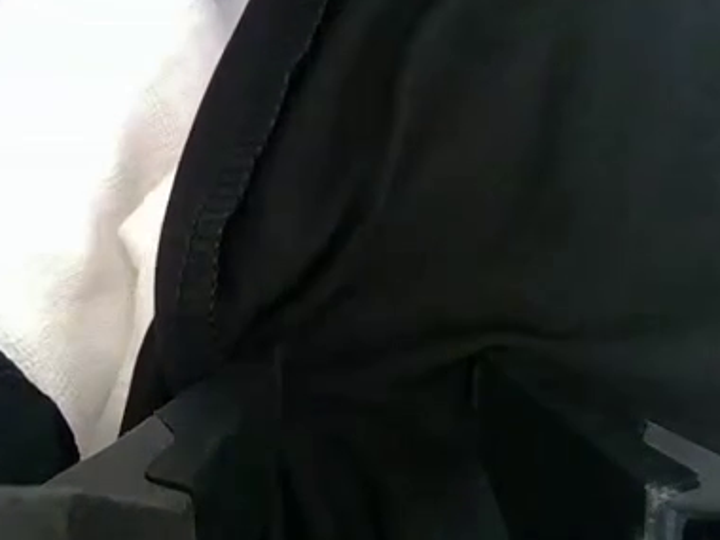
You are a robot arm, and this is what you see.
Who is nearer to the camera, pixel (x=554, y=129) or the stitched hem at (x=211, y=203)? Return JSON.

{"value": "stitched hem at (x=211, y=203)"}

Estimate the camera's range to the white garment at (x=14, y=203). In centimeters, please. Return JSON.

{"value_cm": 9.8}

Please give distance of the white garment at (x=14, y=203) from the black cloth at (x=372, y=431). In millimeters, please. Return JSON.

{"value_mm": 73}

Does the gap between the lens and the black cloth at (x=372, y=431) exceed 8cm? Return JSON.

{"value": true}

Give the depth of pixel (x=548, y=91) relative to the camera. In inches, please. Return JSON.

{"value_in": 4.6}

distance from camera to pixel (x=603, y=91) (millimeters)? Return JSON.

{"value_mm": 119}

